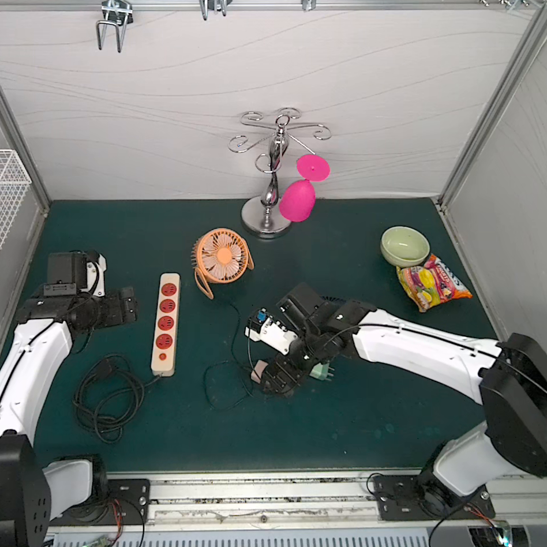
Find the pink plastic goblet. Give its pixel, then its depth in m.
(297, 203), 1.017 m
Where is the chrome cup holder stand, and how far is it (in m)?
(263, 217), 1.189 m
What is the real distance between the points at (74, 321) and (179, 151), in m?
0.622
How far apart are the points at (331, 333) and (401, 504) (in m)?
0.381
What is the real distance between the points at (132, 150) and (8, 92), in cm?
31.2
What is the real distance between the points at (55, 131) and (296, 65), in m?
0.623
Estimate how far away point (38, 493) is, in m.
0.430
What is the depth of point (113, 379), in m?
0.884
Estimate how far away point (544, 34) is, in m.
0.880
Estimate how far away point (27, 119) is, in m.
1.059
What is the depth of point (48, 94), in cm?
100.4
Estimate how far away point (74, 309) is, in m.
0.604
